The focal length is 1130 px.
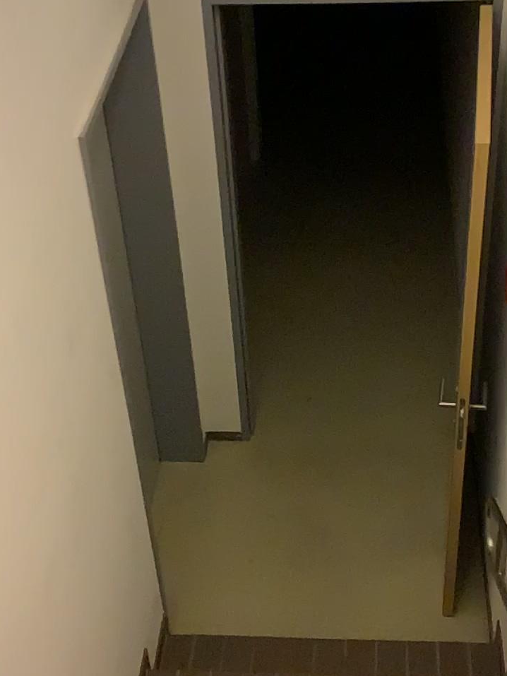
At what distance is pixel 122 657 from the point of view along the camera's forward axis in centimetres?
352

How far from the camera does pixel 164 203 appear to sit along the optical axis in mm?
4239

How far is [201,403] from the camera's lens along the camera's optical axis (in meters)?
4.71

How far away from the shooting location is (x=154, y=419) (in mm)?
4724

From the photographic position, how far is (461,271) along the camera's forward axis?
141 inches

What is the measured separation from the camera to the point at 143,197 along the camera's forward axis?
167 inches

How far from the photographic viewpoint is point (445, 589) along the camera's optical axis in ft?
14.1

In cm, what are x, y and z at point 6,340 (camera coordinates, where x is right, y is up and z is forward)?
(-51, -1, 236)

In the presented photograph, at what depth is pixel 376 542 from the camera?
4.52 meters

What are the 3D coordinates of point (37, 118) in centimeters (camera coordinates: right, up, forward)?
(-49, 50, 261)

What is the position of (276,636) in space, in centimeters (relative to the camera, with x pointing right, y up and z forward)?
(8, -108, 407)

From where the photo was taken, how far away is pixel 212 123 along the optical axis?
4.07m
